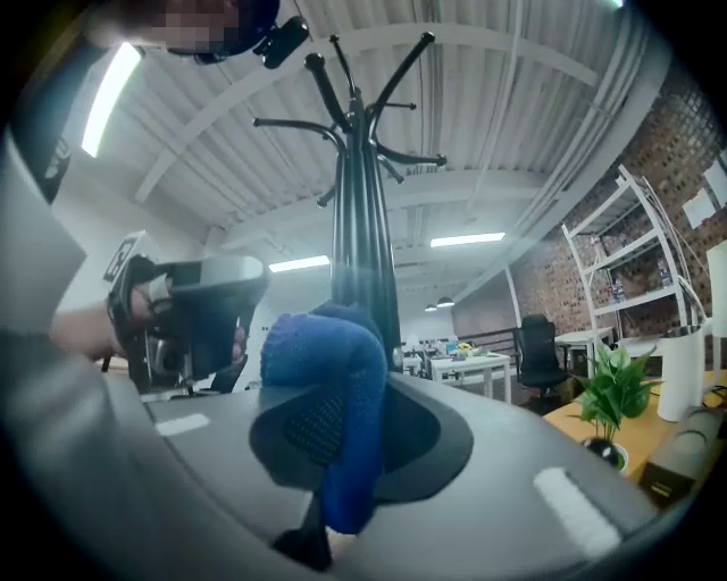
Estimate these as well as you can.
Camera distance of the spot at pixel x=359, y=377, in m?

about 0.08 m

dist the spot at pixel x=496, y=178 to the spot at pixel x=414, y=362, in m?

about 2.65 m

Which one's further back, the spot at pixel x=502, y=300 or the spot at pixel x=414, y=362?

the spot at pixel x=502, y=300

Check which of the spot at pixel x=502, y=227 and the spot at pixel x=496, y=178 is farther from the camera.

the spot at pixel x=502, y=227

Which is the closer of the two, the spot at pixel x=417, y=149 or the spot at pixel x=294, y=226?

the spot at pixel x=417, y=149

